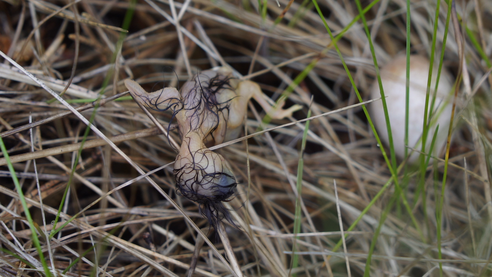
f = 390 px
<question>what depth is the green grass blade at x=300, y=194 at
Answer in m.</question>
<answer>I'd say 0.071m.</answer>
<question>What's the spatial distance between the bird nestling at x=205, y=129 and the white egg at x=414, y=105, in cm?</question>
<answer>I get 4.7cm.</answer>
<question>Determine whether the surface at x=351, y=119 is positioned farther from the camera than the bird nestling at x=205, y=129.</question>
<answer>yep</answer>
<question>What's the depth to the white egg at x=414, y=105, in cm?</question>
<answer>8.4cm.</answer>
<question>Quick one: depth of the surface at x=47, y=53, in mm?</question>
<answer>It's about 83mm away.</answer>
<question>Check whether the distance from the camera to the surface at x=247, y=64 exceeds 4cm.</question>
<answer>yep</answer>
